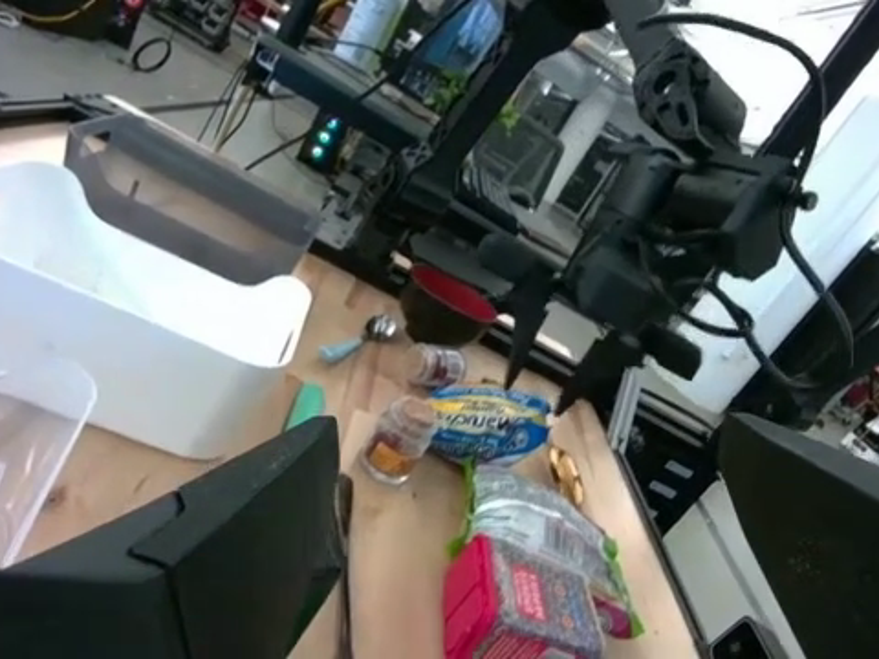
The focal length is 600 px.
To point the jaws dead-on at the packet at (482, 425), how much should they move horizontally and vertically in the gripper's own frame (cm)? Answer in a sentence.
It's 1 cm to the left and 18 cm down.
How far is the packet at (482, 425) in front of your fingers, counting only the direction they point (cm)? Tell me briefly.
About 33 cm.
